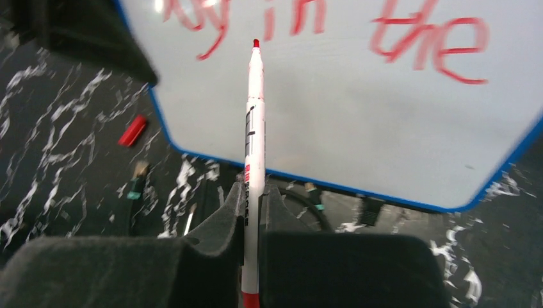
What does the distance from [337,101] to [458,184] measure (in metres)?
0.119

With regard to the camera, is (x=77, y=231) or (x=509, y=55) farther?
(x=77, y=231)

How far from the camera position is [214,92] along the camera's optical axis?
0.239m

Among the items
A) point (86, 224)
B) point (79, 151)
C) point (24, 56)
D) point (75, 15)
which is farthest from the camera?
point (24, 56)

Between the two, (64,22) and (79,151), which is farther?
(79,151)

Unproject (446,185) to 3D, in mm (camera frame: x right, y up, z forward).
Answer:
(142, -23, 224)

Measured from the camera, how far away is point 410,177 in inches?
9.14

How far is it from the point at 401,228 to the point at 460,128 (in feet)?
0.399

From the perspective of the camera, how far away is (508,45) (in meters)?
0.144

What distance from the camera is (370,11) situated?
0.156 metres

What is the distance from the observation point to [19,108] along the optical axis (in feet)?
1.309

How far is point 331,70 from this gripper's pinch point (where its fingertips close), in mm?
99

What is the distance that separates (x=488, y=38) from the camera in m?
0.145

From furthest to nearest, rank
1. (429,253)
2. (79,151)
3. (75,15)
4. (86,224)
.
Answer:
(79,151), (86,224), (75,15), (429,253)

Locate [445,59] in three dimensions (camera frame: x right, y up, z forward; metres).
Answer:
(0.101, 0.057, 0.160)

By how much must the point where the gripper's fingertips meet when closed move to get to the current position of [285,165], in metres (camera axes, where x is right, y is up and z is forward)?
(0.021, 0.010, 0.119)

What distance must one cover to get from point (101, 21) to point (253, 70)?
14.5 cm

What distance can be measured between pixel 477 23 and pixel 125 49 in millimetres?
239

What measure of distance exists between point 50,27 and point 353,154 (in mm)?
249

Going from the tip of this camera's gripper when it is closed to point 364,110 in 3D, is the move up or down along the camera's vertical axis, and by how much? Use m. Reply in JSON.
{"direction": "up", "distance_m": 0.052}

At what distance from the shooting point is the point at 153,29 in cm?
21.2

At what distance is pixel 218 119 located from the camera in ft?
0.853

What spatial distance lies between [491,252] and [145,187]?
36.5 cm

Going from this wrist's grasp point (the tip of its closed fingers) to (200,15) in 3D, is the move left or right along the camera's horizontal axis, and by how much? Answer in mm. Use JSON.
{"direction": "left", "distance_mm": 42}

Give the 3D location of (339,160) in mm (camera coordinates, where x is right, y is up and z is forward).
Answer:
(59, -3, 246)

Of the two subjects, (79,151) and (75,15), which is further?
(79,151)

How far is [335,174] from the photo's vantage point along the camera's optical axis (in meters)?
0.260
